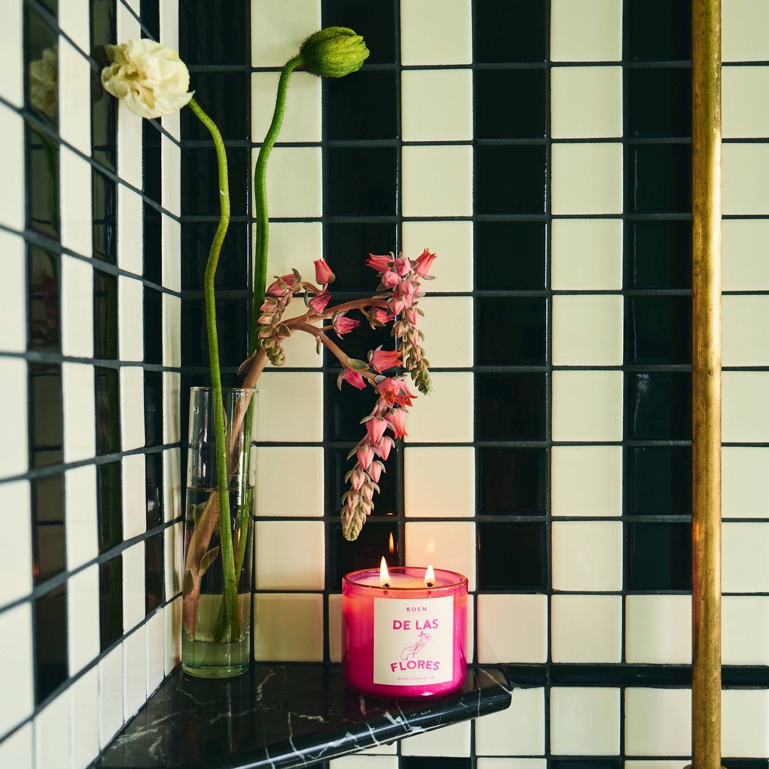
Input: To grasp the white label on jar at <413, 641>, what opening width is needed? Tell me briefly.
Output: Somewhere near 0.060m.
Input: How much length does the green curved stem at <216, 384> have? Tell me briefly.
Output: About 0.376m, I think.
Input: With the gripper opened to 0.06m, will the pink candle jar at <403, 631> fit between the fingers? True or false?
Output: false
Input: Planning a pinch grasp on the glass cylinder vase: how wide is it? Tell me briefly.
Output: That'd be about 0.047m.
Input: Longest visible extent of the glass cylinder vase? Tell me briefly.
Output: Roughly 0.203m at its longest.
